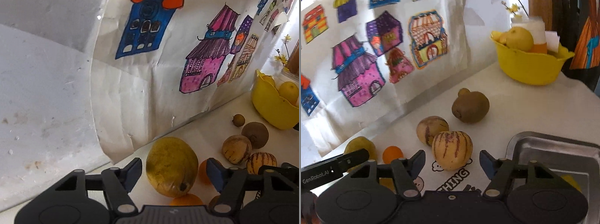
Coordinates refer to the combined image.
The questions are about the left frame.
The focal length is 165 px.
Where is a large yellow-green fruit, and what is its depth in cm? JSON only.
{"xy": [172, 166], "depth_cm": 13.9}
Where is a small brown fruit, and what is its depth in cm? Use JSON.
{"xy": [239, 120], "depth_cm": 33.3}
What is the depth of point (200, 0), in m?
0.10
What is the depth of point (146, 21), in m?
0.09
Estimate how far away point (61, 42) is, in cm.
6.5
